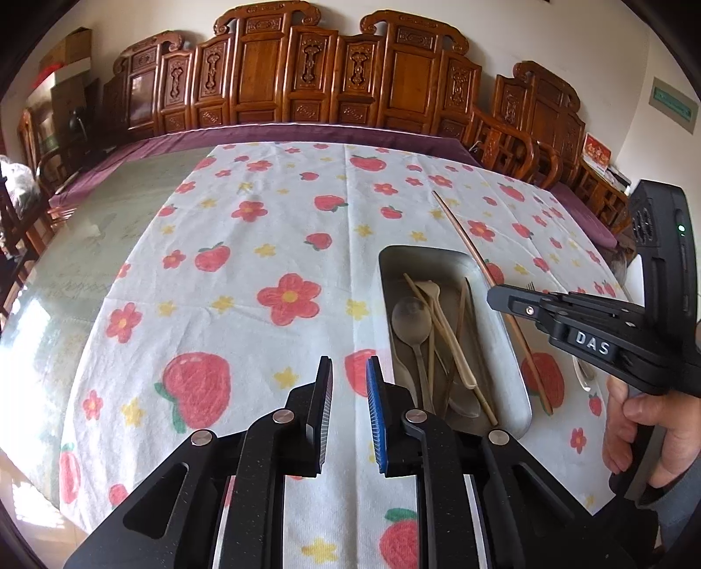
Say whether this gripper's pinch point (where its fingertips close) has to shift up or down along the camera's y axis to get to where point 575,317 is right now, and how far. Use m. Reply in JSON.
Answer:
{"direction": "up", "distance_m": 0.025}

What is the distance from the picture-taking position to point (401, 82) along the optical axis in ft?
3.041

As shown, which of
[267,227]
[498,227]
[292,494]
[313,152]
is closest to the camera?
[292,494]

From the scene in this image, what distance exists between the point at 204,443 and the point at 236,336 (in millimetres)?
202

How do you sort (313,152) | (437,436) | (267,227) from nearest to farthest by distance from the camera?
(437,436) → (267,227) → (313,152)

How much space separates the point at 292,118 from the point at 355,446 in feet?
4.266

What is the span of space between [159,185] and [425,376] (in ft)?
1.955

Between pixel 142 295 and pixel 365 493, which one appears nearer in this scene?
pixel 365 493

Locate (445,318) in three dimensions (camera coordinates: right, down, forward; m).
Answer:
(0.100, 0.022, 0.269)

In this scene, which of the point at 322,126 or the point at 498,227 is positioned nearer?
the point at 498,227

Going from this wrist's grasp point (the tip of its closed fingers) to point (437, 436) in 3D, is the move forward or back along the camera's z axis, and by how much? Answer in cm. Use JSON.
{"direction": "back", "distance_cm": 6.2}

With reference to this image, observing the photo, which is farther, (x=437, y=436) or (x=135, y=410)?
(x=135, y=410)

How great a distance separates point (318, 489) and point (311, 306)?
182mm

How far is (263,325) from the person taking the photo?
26.4cm

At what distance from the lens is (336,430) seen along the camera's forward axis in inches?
8.23

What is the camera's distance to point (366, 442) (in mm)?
204

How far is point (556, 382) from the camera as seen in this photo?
0.824 feet

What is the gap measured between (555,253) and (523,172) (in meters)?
0.465

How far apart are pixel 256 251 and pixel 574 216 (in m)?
1.171

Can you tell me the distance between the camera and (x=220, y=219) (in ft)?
1.186

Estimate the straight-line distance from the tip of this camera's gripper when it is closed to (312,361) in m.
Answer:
0.123

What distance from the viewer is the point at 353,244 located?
0.353m

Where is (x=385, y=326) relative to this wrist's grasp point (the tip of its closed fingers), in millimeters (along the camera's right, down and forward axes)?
(29, -12, 87)

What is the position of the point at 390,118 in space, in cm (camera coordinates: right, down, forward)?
(18.8, -83.5, 104.6)

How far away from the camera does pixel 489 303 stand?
0.600 ft

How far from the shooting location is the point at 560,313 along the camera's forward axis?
0.113 meters

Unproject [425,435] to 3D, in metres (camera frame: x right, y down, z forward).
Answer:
(0.022, 0.040, 0.070)
